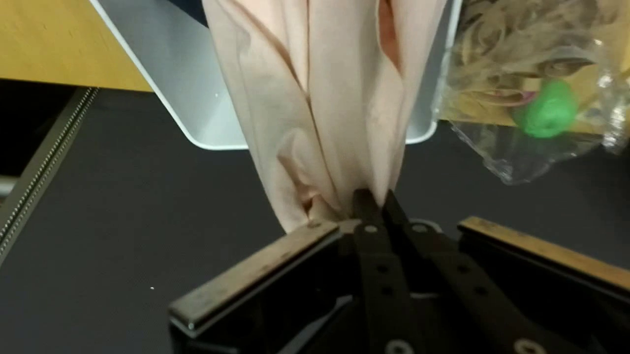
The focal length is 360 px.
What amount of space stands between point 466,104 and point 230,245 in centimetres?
35.9

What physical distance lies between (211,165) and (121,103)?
215 mm

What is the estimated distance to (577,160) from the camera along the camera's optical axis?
1.922 feet

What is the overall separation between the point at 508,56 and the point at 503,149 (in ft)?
0.245

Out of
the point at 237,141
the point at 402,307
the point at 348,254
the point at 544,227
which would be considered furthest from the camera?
the point at 544,227

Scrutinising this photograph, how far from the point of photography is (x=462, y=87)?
307 millimetres

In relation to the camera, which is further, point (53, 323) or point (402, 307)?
point (53, 323)

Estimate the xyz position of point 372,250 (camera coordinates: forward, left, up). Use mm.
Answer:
(110, -18, -22)

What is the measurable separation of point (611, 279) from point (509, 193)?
1.707ft

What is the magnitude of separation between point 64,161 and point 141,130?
0.124 meters

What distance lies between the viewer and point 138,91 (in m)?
0.646

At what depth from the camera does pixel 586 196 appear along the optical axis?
55.6 centimetres

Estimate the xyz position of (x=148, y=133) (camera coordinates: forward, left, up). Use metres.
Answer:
(0.602, 0.276, 0.073)

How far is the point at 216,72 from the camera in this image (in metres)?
0.498

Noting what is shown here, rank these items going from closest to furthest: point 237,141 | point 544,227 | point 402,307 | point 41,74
point 402,307 < point 237,141 < point 544,227 < point 41,74

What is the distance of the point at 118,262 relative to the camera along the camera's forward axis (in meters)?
0.498

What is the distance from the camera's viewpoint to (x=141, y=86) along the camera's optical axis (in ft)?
1.989

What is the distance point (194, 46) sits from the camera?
1.466 ft

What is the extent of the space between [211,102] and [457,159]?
1.299 ft

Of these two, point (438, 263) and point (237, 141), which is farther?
point (237, 141)

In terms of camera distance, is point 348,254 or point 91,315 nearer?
point 348,254

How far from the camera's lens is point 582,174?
57.4 cm

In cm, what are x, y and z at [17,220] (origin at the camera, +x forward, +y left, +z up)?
(52.0, 42.7, -6.1)
